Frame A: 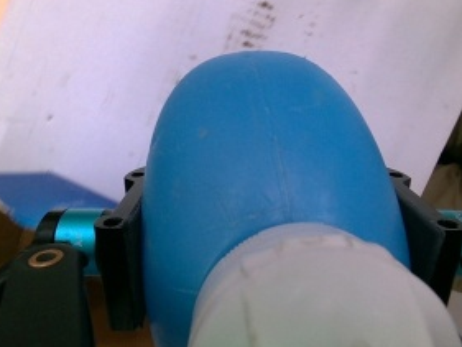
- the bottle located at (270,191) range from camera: 7.6 centimeters
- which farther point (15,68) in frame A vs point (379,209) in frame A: point (15,68) in frame A
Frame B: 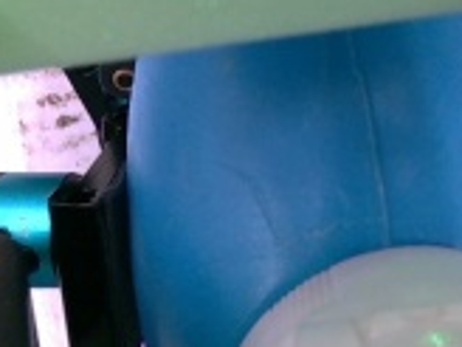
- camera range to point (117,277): 8.6 centimeters
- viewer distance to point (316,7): 4.2 centimeters
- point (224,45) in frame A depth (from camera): 38.8 centimeters
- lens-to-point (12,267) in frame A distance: 6.8 centimeters
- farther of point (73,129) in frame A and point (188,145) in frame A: point (73,129) in frame A
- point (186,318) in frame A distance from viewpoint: 7.6 centimeters
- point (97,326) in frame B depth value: 8.7 centimeters
